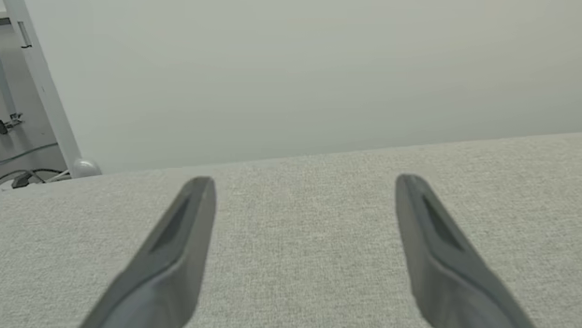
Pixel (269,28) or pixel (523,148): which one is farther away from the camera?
pixel (269,28)
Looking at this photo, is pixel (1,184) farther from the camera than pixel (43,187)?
yes
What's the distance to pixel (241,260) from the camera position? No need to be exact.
291 mm
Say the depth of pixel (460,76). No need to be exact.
601 mm
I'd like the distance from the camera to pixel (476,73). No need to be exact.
599 mm
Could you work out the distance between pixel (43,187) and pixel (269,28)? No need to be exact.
320 mm
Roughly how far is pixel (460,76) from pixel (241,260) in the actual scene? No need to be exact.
438 mm
